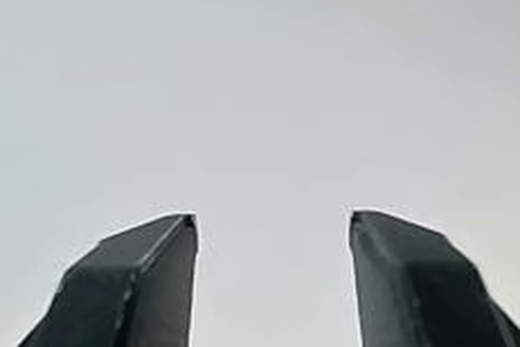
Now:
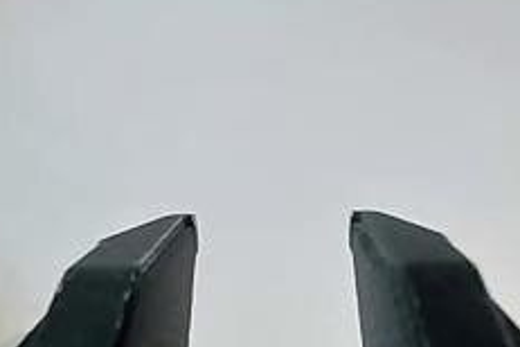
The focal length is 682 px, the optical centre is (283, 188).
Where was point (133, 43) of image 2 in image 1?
out of view
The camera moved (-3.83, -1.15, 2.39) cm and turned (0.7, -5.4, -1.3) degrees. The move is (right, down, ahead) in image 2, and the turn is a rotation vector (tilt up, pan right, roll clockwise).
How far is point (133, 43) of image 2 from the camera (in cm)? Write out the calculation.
Match in image 1: out of view, so can't triangulate
Depth ≈ 21.2 cm
